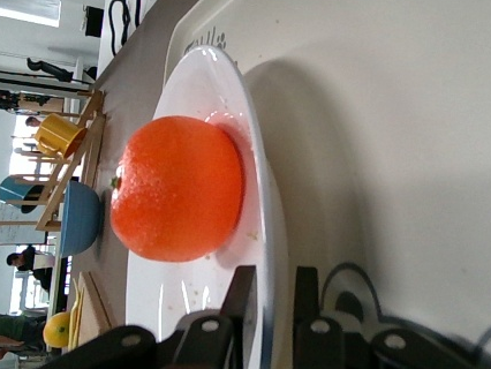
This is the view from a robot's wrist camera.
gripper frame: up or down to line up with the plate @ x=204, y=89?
up

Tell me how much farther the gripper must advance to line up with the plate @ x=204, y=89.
8.1 centimeters

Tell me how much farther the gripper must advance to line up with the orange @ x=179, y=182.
3.9 centimeters

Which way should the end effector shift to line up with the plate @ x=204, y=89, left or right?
left

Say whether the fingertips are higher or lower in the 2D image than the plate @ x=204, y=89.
lower

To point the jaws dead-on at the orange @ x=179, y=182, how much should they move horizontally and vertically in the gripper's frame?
4.5 centimeters left, 3.3 centimeters up

